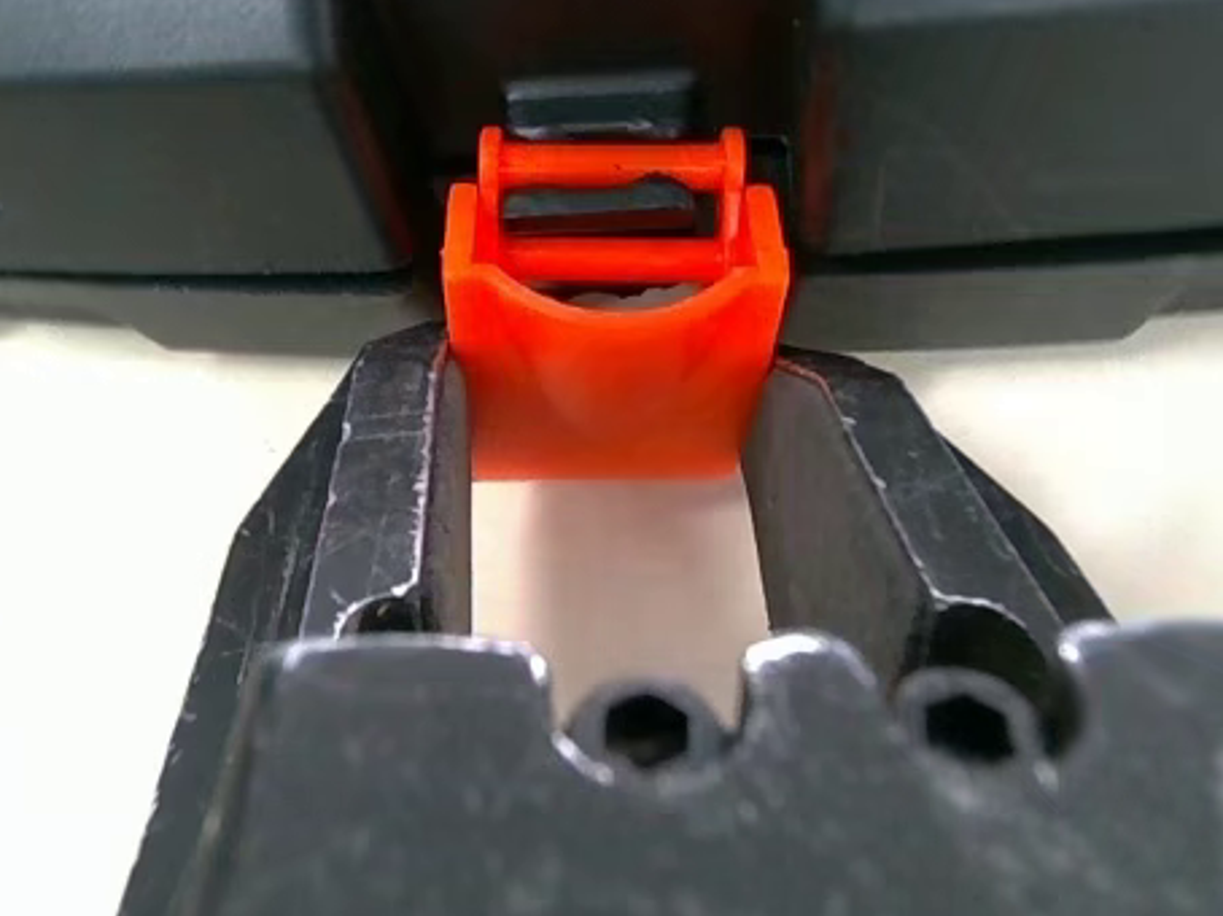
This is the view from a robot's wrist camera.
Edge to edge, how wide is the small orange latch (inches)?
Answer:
1.1 in.
